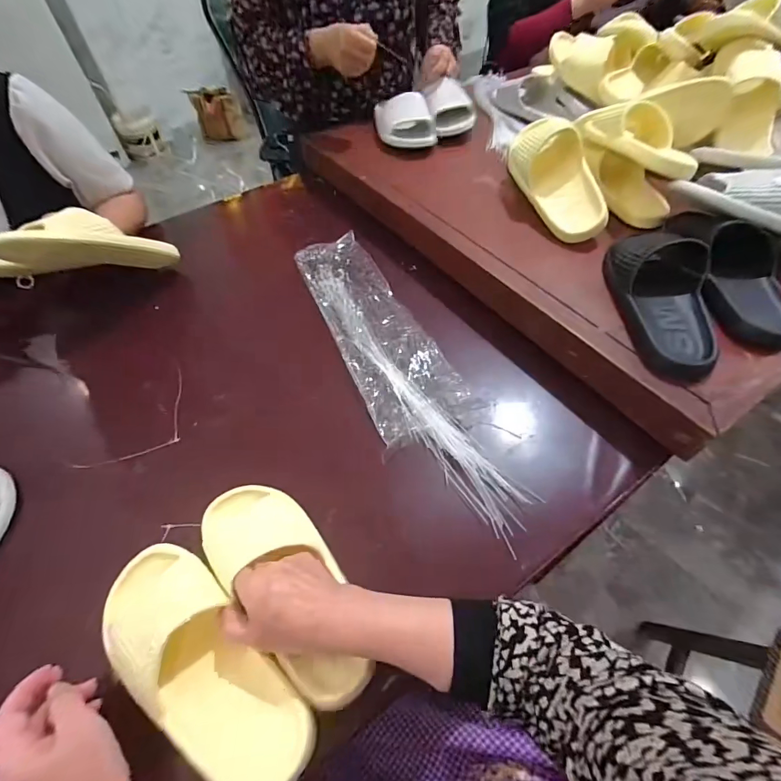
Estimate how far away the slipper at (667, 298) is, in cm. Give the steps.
Edge pixels: (660, 231), (660, 378)
True size parallel to the image plane ~ 19.2 cm
Apparent size = 378 - 231 = 147 px
Focal length ~ 410 px
Distance = focal length * true size / apparent size = 410 * 19.2 / 147 = 53.6 cm
